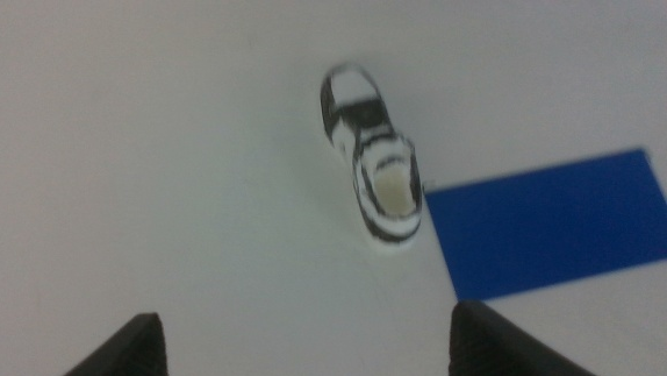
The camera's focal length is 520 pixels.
What is the projected distance from the fingertips to the shoe seen at <377, 150> along the approach direction? Roughly is fine. Use a full sentence.
The forward distance from the fingertips along the gripper's axis to the shoe seen at <377, 150> is 261 millimeters.
can u tell if the shoe seen at <377, 150> is left or right of gripper
Use a full sentence.
In this image, the shoe seen at <377, 150> sits on the gripper's right.
